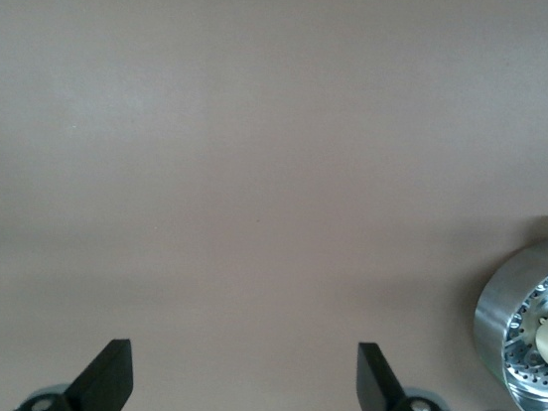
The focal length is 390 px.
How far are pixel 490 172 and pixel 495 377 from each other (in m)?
0.28

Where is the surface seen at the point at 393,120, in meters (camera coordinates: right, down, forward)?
(0.152, -0.108, 0.489)

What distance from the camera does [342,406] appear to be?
0.55m

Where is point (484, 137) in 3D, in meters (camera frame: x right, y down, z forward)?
(0.268, -0.086, 0.486)

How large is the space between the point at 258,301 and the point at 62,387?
30.9cm

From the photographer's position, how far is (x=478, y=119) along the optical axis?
48.3 centimetres

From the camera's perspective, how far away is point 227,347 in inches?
21.64

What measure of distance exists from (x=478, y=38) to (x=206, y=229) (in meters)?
0.42

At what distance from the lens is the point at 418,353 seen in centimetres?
53.5

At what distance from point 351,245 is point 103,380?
0.43 m

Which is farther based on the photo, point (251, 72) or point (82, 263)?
point (82, 263)

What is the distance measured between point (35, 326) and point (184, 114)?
0.39m

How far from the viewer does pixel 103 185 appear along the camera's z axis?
523 millimetres

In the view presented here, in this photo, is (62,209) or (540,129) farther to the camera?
(62,209)

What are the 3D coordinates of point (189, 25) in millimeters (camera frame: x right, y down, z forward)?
(-107, -228, 486)

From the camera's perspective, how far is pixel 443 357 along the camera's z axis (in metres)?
0.53

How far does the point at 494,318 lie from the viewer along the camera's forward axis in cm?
48.2

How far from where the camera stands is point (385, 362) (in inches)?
5.05

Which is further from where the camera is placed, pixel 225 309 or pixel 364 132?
pixel 225 309

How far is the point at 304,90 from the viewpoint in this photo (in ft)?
1.61

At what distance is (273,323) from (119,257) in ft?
0.77
